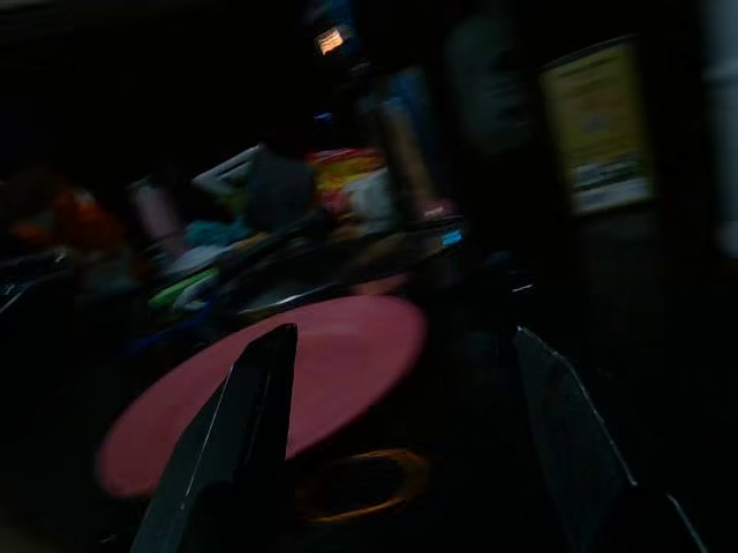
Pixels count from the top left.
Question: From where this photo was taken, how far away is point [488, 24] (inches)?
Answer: About 14.5in.

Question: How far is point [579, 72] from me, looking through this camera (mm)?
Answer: Somewhere near 387mm.

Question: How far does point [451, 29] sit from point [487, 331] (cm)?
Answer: Roughly 23.7cm.

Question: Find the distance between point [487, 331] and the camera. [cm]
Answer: Approximately 29.1cm.

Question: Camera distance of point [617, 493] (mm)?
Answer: 66mm.

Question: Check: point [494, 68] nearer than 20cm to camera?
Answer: No.

